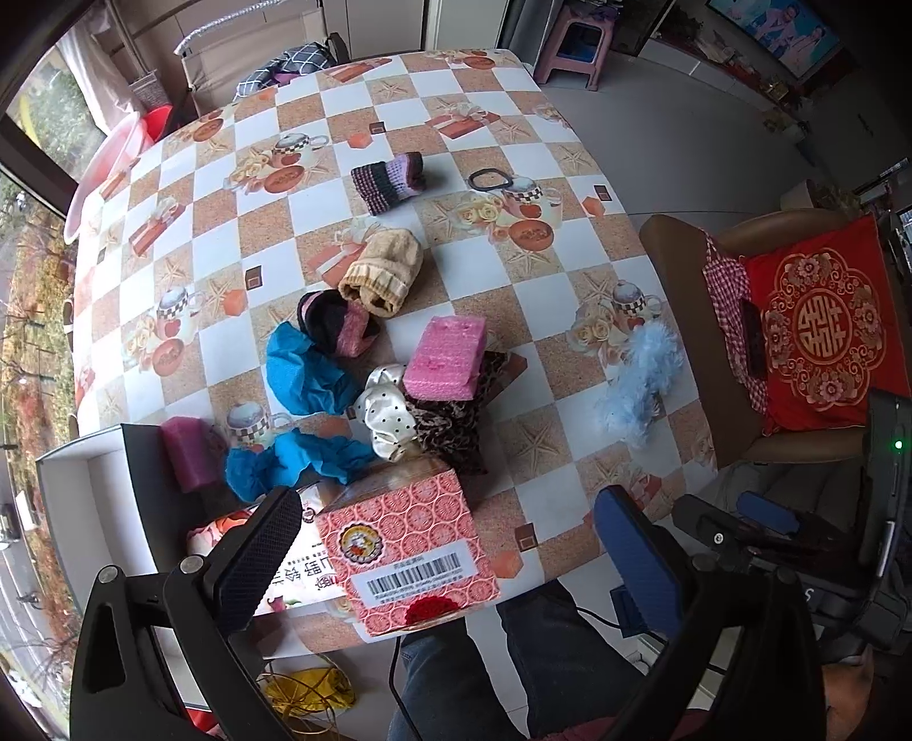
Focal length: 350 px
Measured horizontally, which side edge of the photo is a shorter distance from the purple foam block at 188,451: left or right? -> left
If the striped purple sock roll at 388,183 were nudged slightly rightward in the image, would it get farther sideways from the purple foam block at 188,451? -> yes
